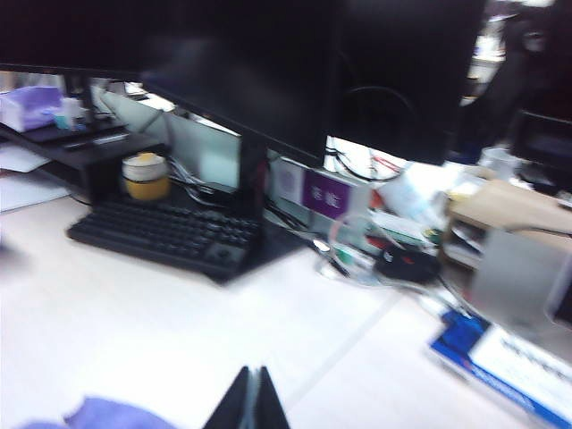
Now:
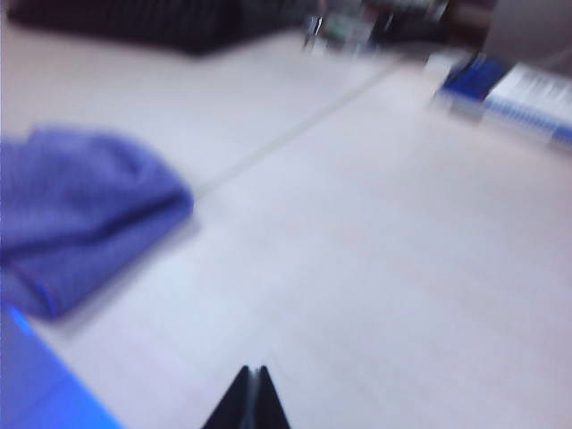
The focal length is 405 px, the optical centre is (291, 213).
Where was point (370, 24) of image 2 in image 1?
[371, 258]
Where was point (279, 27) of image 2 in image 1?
[294, 250]
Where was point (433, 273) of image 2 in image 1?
out of view
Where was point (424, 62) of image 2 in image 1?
[419, 298]
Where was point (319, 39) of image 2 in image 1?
[329, 264]
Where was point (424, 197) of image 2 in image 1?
out of view
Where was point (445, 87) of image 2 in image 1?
[436, 346]
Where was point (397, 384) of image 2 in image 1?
out of view
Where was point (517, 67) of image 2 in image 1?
[498, 329]
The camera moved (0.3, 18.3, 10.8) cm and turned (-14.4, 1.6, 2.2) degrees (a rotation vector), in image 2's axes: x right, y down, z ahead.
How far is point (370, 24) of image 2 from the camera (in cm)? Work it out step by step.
In image 1: (371, 258)
Lens distortion: small
Corrected for the turn = (371, 258) rotated by (14.4, -1.6, -2.2) degrees = (359, 153)
Shift in y = 153 - 24 = 129 px
Pixels from centre = 153 - 213 = -60 px
Depth = (focal length * move down - pixels from centre * move ahead) / shift = (405 * 18.3 - (-60) * 10.8) / 129 = (7411.5 - (-648)) / 129 = 8059.5 / 129 = 62.5 cm
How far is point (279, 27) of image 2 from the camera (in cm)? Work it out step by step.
In image 1: (294, 250)
Lens distortion: small
Corrected for the turn = (294, 250) rotated by (14.4, -1.6, -2.2) degrees = (282, 148)
Shift in y = 148 - 27 = 121 px
Pixels from centre = 148 - 213 = -65 px
Depth = (focal length * move down - pixels from centre * move ahead) / shift = (405 * 18.3 - (-65) * 10.8) / 121 = (7411.5 - (-702)) / 121 = 8113.5 / 121 = 67.1 cm
